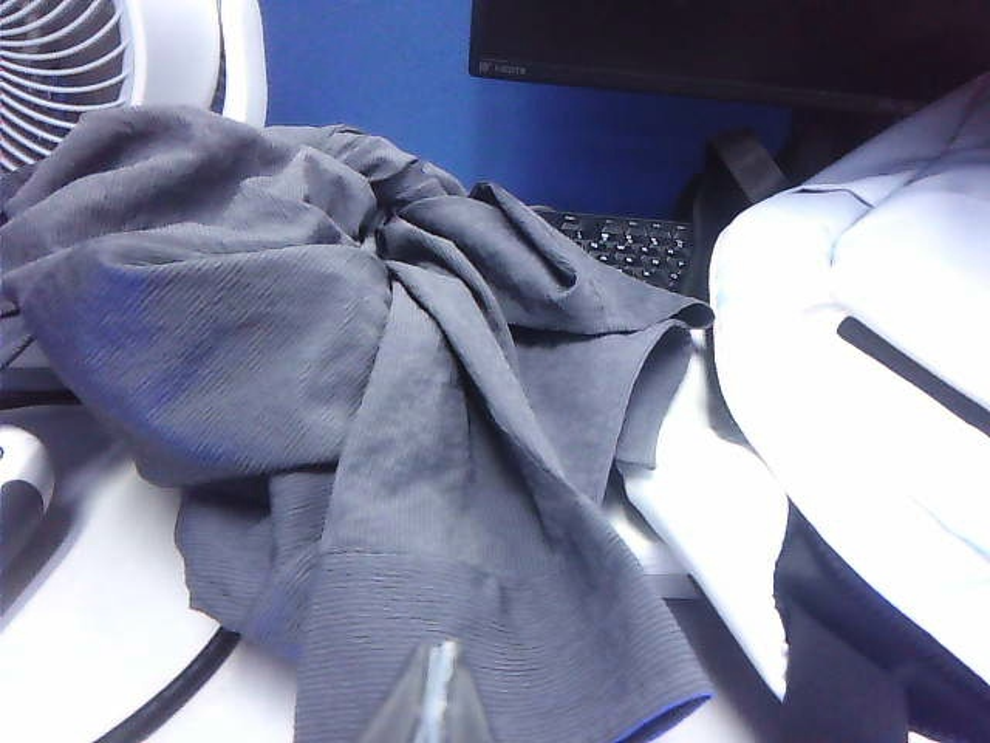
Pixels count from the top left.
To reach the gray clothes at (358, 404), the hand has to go left.
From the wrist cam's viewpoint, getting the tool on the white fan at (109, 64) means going up.
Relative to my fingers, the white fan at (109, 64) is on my left.
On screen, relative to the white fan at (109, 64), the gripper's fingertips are lower.
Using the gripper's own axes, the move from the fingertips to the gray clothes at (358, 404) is 4.7 cm to the left, 5.5 cm down and 15.3 cm forward.
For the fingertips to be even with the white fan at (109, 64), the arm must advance 31.3 cm.
